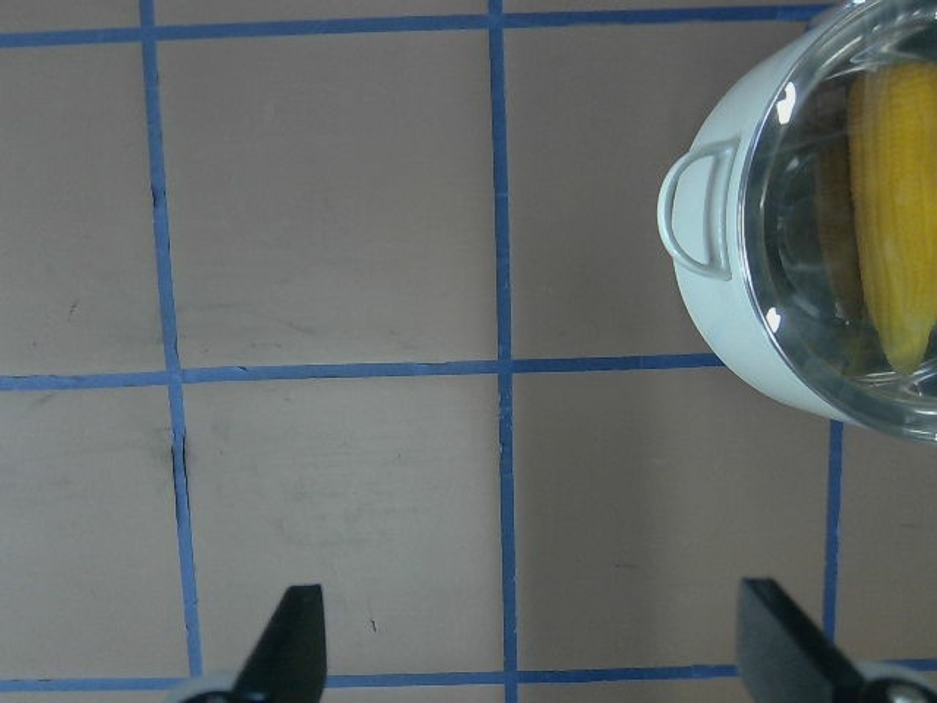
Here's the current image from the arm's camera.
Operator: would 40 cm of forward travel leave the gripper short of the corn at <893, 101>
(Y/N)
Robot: N
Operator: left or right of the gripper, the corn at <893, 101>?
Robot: Right, as far as I can tell.
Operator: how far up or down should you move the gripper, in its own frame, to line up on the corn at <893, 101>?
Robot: Go 17.5 cm up.
